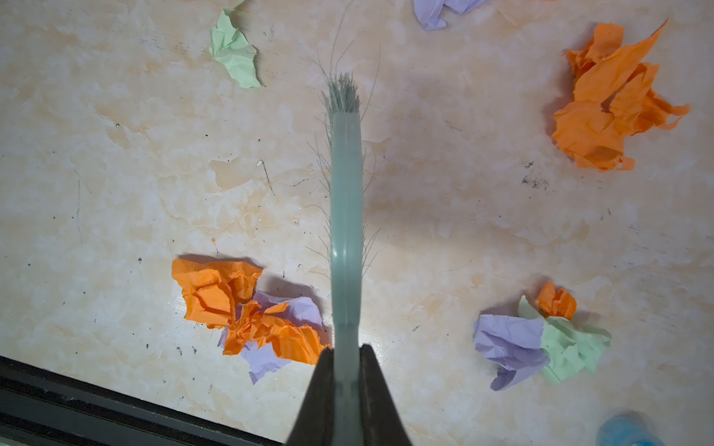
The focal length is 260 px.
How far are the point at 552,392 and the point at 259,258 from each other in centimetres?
30.9

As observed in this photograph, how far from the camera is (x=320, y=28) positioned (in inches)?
9.89

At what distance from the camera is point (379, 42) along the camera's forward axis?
25.4 centimetres

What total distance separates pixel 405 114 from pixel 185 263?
0.25 meters

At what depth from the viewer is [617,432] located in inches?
10.32

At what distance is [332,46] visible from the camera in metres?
0.25

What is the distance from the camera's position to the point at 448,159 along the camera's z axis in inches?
10.21

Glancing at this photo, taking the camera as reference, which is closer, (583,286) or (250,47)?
(250,47)

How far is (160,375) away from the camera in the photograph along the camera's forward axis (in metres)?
0.25

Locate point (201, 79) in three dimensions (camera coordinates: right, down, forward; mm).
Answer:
(-153, -133, 246)

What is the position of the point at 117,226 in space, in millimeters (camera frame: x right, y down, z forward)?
(-233, 3, 244)

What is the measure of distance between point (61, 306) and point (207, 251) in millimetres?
148

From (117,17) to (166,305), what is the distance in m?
0.27

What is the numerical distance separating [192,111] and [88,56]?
11.6cm

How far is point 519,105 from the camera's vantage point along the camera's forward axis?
0.862 feet

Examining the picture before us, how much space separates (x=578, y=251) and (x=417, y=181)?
0.17 metres

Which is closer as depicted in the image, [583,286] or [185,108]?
[185,108]

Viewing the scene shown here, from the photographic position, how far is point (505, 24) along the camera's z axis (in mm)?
261

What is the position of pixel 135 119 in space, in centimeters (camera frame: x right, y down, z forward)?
(-21.8, -9.6, 24.3)

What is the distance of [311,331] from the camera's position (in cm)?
24.6
